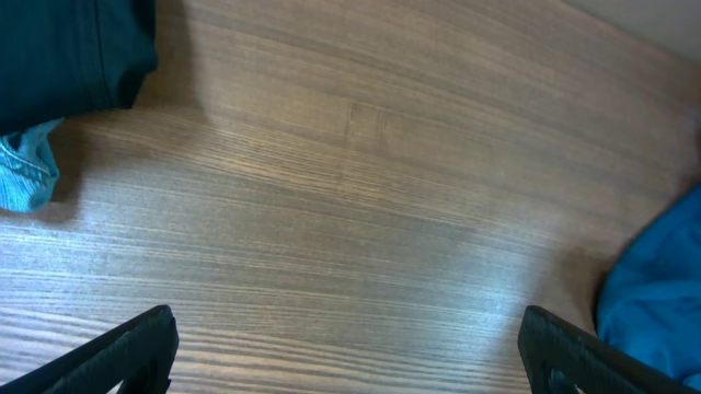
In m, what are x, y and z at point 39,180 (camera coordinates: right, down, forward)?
(-0.190, -0.011, 0.215)

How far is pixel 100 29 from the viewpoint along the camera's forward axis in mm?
198

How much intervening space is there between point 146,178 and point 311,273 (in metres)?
0.145

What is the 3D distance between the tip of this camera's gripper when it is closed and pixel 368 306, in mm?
211

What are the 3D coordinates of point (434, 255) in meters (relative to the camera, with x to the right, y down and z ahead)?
(0.078, 0.054, 0.332)

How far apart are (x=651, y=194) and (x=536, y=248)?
0.760 ft

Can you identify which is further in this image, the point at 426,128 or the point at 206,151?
the point at 426,128

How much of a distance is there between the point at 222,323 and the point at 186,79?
7.87 inches

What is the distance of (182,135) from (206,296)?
128mm

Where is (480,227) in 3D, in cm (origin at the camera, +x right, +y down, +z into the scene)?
(13.1, 2.9, 35.9)

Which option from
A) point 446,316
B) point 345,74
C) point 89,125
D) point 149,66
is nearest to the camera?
point 149,66

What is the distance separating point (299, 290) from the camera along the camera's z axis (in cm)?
28.2

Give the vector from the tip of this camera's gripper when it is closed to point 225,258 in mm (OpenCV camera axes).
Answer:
(-95, 12, 174)

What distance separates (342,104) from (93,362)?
30.4 cm

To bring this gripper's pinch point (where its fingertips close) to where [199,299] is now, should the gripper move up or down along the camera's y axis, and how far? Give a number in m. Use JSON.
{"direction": "down", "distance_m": 0.040}

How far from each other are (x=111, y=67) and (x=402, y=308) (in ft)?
0.885

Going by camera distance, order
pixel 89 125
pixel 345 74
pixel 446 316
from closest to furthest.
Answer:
pixel 89 125 < pixel 446 316 < pixel 345 74

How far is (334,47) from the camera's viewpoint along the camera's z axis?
35.7 cm

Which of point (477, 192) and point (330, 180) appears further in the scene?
point (477, 192)

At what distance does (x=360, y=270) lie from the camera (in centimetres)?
30.4

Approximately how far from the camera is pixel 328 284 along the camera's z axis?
29.1cm

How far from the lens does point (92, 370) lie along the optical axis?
65 millimetres

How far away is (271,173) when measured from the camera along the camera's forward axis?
0.300 meters

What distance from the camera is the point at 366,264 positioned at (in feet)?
1.007

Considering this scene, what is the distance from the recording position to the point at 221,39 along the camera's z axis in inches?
12.47

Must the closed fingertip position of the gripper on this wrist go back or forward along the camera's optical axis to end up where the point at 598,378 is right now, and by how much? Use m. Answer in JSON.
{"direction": "back", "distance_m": 0.029}

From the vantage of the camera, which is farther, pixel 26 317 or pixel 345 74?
pixel 345 74
